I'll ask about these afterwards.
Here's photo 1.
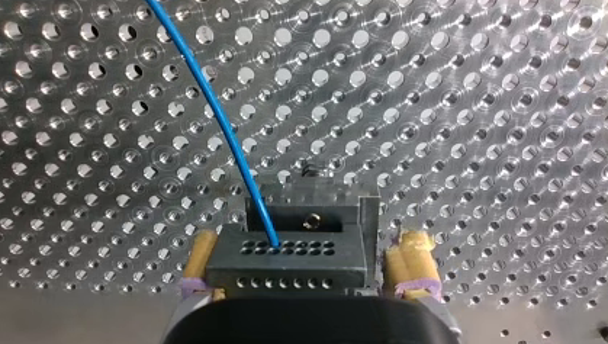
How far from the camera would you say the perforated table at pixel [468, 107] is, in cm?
23.9 cm

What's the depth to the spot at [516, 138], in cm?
24.6 cm

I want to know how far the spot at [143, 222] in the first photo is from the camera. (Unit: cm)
28.0 cm

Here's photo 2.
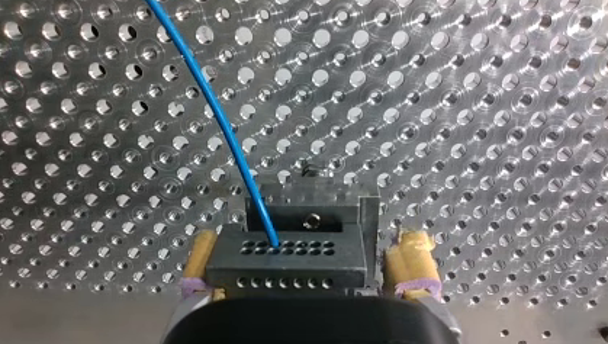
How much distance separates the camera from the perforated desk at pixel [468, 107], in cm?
23.9 cm

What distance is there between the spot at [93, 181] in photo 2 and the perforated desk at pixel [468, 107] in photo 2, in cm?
22.3 cm

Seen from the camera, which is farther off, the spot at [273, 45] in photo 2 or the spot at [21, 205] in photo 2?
the spot at [21, 205] in photo 2

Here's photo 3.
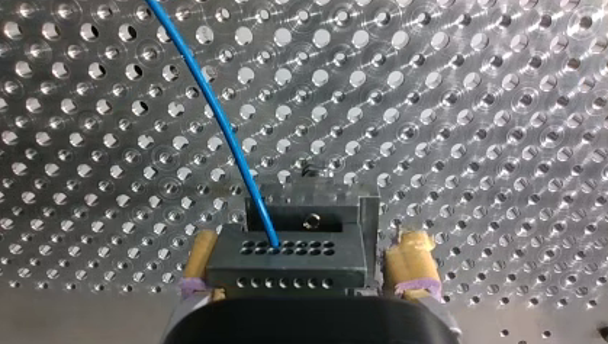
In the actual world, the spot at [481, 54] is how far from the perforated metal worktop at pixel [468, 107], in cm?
2.9 cm

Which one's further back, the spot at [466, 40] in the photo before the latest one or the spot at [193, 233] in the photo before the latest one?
the spot at [193, 233] in the photo before the latest one

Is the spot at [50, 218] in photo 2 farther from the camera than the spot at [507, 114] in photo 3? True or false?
true

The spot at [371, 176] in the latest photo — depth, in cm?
26.0 cm

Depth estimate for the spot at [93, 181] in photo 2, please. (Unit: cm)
26.8 cm

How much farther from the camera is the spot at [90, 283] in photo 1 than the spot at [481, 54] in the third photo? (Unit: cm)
7.7 cm

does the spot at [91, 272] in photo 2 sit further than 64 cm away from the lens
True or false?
false

